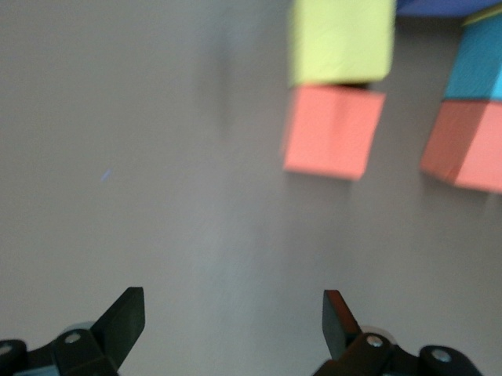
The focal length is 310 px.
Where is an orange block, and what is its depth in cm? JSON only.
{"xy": [330, 129], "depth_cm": 21.8}
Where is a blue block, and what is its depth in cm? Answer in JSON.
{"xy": [476, 74], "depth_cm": 23.1}
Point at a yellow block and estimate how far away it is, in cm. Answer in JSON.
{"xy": [340, 38], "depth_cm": 20.5}
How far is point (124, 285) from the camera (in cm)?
34.1
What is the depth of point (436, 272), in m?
0.32
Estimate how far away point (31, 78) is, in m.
0.28
